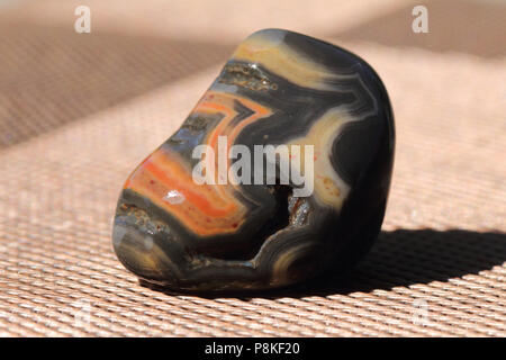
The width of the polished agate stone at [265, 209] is 28 millimeters.
